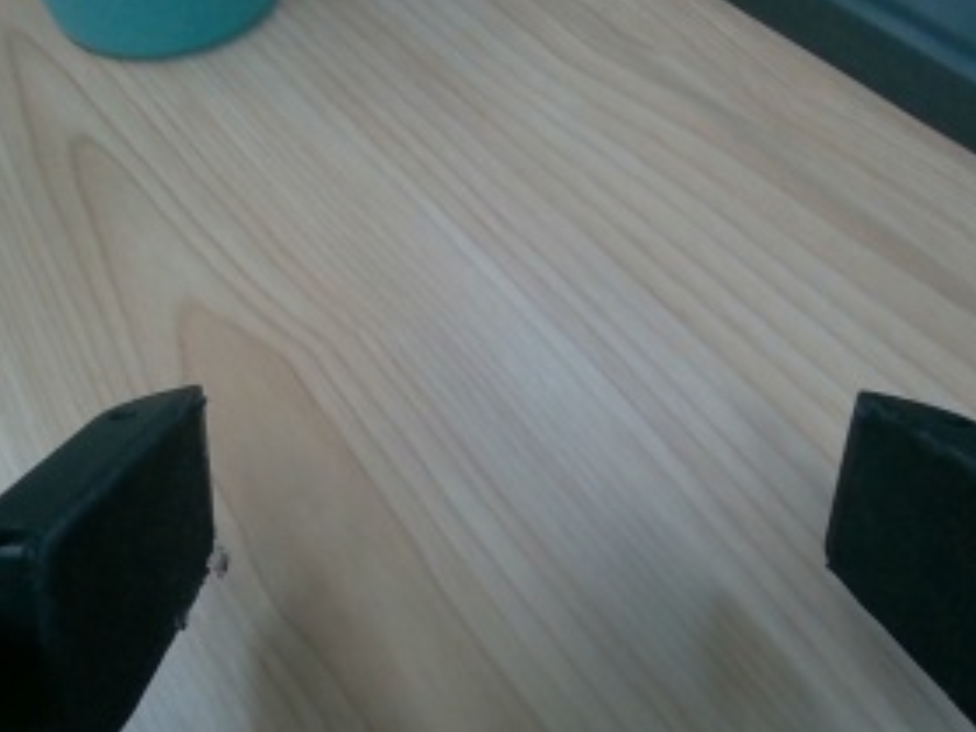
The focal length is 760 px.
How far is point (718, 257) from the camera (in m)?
0.152
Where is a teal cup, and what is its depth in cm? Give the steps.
Pixel: (141, 19)
Opposite edges: (54, 17), (260, 17)
Size in the image = 260 − 54 = 206 px
Actual size ≈ 4.9 cm
Distance = focal length × actual size ÷ size in the image = 760 × 4.9 ÷ 206 = 18.1 cm
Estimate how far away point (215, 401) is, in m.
0.136
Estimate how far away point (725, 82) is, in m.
0.181
